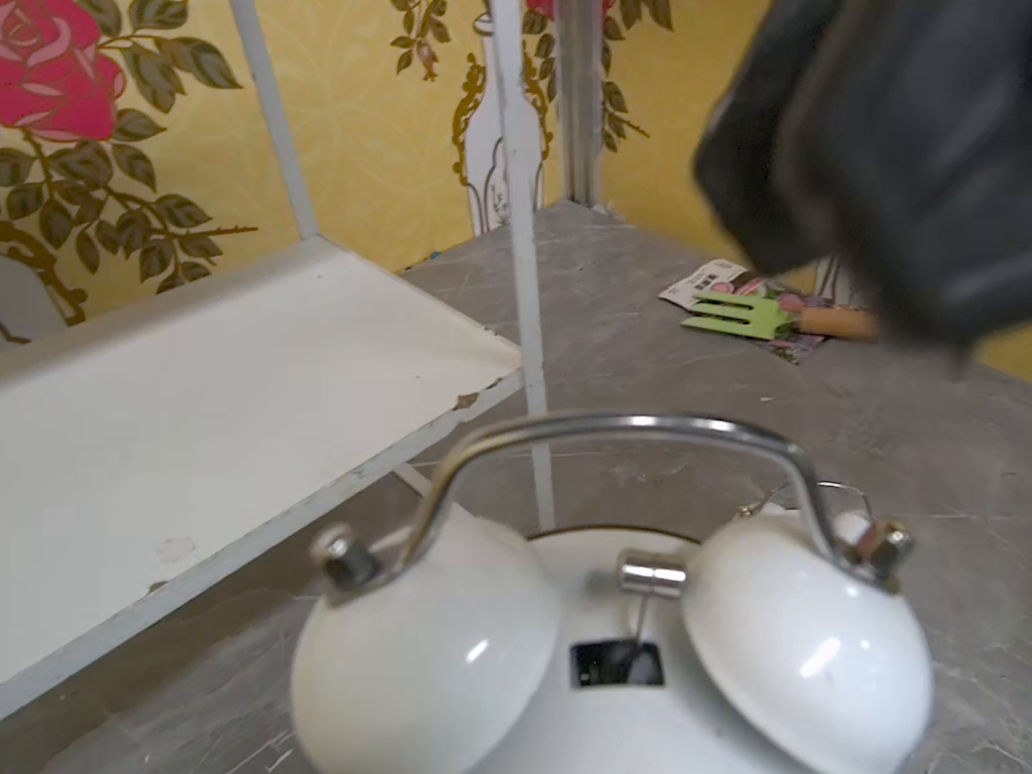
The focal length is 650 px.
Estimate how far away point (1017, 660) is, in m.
0.38
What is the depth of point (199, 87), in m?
0.55
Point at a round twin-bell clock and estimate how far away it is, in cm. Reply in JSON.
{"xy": [596, 717], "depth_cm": 7.6}
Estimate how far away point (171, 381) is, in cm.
29.5
